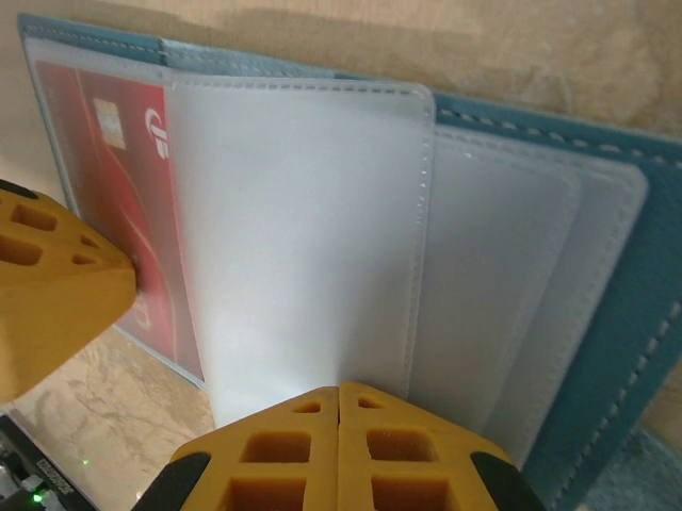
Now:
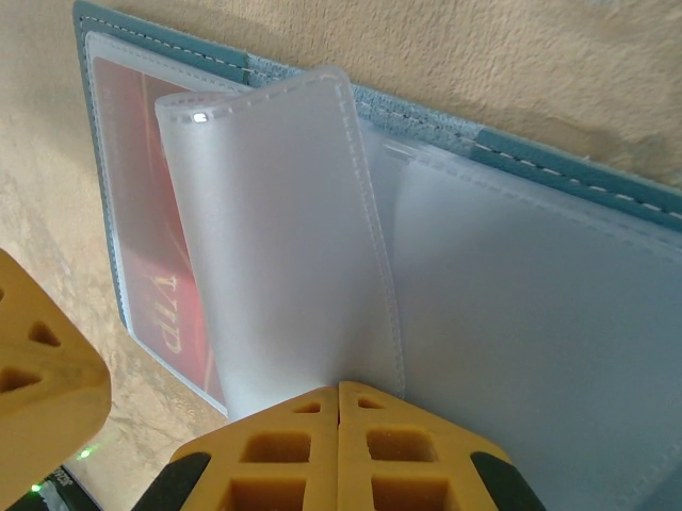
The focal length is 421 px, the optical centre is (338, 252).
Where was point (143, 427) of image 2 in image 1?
[128, 418]
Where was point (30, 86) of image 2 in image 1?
out of view
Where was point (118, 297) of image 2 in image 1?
hidden
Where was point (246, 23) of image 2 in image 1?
[166, 16]
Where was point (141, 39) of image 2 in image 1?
[84, 41]
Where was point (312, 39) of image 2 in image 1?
[218, 23]
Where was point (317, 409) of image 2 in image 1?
on the gripper
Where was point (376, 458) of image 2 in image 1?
on the gripper
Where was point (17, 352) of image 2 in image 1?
out of view
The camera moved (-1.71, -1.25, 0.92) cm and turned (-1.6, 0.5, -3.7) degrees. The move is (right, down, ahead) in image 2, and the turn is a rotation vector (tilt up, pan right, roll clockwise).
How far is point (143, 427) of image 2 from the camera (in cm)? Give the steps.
In image 1: (128, 418)
Lens distortion: small
Without the rotation = (128, 418) rotated by (1.6, -0.5, 3.7) degrees = (116, 391)
Disparity in y = 391 − 427 = -36 px
Pixels from centre = 391 − 252 = 139 px
Depth = (focal length × move down − pixels from centre × move ahead) / disparity = (421 × (-1.25) − 139 × 0.92) / (-36) = (-526.25 − 127.88) / (-36) = -654.13 / (-36) = 18.2 cm
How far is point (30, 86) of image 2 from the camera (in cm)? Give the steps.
In image 1: out of view, so can't triangulate
Estimated depth ≈ 13.8 cm
